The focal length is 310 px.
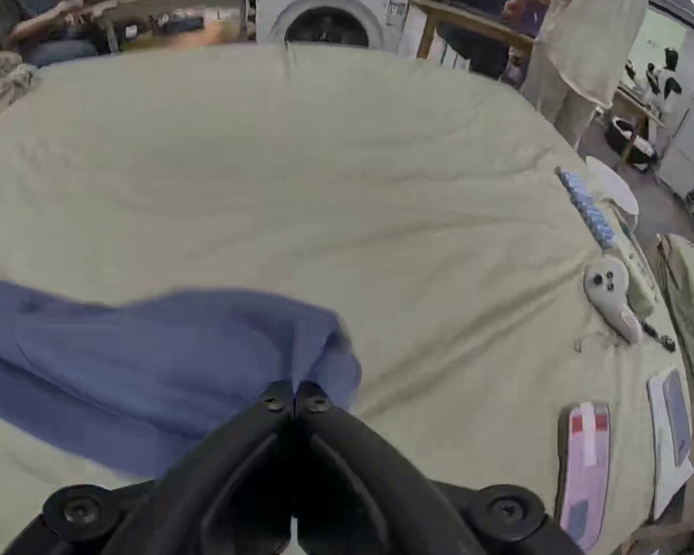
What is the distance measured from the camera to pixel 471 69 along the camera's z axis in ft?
5.22

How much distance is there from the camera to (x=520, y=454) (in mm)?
221

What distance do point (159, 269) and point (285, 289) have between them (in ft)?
0.40

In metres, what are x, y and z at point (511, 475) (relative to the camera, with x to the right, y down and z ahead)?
(0.148, 0.170, 0.209)

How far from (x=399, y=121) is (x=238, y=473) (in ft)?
1.70

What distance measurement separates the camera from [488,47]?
1429mm

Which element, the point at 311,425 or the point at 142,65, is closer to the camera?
the point at 311,425

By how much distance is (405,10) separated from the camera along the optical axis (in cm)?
87.2

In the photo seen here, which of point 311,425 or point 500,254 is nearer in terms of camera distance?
point 311,425

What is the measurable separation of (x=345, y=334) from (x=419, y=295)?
8.2cm

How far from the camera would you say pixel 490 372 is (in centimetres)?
25.7

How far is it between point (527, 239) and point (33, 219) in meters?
0.64

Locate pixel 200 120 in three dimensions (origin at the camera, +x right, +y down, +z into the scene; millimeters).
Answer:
(-218, -241, 391)

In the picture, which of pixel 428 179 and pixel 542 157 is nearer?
pixel 428 179

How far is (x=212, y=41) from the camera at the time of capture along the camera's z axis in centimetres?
104.4

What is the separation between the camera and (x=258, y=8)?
835 millimetres

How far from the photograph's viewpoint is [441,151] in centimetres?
43.5

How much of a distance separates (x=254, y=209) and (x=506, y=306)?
28.5 cm

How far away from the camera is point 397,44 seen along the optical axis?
1.01 m

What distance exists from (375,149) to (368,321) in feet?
0.85

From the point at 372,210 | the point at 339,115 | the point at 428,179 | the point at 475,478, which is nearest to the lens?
the point at 475,478

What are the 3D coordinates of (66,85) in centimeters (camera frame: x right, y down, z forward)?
(-70.9, -49.7, 45.1)

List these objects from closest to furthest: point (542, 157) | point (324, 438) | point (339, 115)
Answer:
point (324, 438) → point (339, 115) → point (542, 157)
